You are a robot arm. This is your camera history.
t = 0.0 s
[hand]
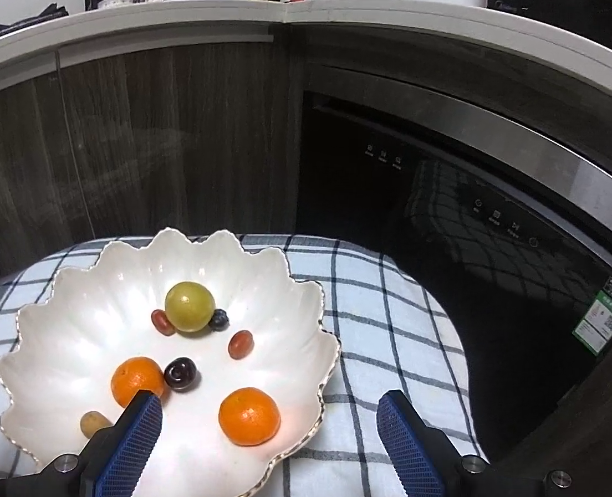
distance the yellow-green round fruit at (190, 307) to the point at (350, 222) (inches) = 14
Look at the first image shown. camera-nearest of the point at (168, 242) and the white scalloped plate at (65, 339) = white scalloped plate at (65, 339)
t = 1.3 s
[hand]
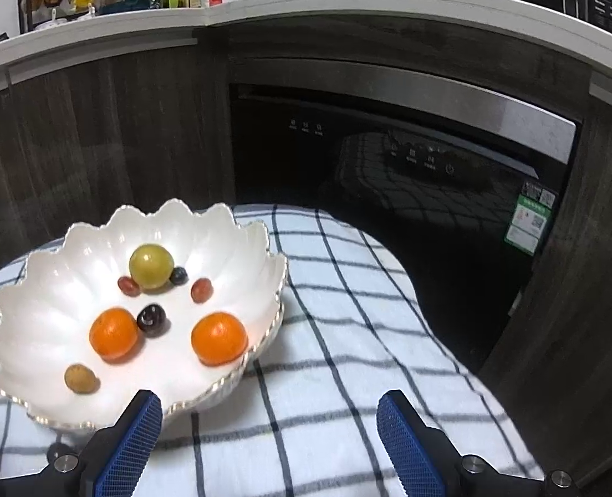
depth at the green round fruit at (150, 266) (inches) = 12
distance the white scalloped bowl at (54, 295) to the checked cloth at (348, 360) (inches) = 12
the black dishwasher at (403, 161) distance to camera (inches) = 18
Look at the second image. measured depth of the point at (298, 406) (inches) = 9
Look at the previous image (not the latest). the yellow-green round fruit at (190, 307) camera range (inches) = 11
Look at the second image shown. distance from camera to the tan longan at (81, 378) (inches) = 8
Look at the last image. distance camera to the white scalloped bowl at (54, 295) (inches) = 11
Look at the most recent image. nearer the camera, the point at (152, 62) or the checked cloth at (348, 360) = checked cloth at (348, 360)
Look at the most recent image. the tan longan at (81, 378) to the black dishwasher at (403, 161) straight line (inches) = 18
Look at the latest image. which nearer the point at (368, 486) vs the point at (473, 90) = point at (368, 486)
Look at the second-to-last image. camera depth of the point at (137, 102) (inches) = 18
